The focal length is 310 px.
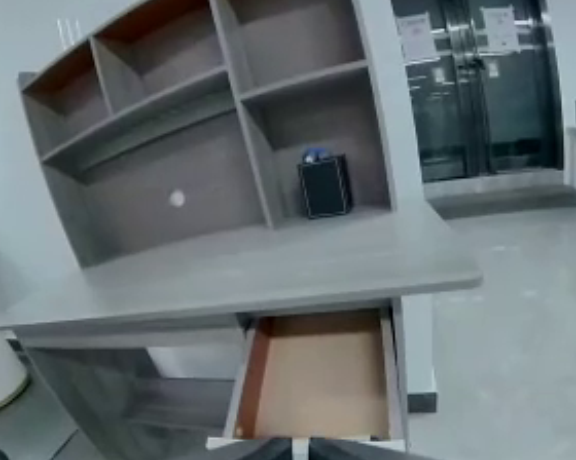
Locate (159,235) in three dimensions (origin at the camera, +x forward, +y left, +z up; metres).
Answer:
(0.882, 0.376, -0.008)

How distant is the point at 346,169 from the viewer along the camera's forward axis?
672 mm

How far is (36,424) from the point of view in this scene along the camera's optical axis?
795 mm

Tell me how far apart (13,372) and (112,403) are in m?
0.739

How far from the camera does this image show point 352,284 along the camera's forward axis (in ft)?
1.029

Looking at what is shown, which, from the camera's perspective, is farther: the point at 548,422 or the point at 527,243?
the point at 527,243

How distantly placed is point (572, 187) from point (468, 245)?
174.9cm

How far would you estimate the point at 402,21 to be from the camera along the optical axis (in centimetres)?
282.2

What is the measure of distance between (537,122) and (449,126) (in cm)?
94.6

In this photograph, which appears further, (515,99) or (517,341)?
(515,99)

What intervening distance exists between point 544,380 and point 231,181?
1.195 metres

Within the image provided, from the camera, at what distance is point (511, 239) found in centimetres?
200.4

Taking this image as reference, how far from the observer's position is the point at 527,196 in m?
2.605

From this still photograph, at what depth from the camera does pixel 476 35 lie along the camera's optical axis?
264.1cm

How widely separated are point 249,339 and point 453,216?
2.872 meters

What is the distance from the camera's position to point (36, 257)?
1.091m

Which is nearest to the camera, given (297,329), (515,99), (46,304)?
(297,329)

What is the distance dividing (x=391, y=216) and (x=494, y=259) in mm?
1675

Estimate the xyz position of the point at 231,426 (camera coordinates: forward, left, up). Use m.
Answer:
(0.297, 0.065, -0.216)

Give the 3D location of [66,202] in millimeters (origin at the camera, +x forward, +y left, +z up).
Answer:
(806, 635, 101)

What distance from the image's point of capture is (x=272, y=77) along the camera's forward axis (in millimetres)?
681

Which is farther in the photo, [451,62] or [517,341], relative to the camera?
[451,62]

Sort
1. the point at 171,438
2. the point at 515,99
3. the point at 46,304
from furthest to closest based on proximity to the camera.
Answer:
the point at 515,99 > the point at 171,438 > the point at 46,304
